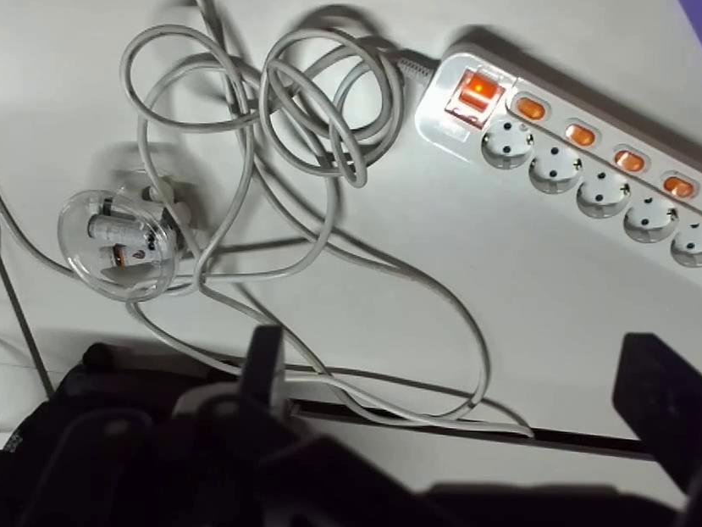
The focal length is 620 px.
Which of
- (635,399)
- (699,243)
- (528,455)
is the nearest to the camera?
(635,399)

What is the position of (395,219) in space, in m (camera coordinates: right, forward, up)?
(0.041, 0.584, 0.041)

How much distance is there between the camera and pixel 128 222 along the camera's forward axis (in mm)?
584

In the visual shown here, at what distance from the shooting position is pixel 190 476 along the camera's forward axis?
11.1cm

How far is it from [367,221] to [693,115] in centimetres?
27.9

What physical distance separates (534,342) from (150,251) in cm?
38.8

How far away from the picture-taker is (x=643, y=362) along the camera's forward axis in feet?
0.49

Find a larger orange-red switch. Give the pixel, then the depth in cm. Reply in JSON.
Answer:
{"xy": [478, 92], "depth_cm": 47.1}

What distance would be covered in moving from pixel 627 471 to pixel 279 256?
0.44m

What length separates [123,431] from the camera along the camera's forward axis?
10.4cm

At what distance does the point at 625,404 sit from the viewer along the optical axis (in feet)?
0.51

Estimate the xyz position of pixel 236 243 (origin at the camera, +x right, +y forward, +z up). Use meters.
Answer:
(-0.118, 0.638, 0.020)

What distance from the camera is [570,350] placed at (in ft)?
2.01

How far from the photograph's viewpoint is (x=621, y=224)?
499 mm

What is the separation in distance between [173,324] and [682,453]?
64.5 cm

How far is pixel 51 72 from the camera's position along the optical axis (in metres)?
0.58

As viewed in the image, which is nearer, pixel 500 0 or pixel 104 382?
pixel 500 0

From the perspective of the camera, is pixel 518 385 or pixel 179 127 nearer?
pixel 179 127
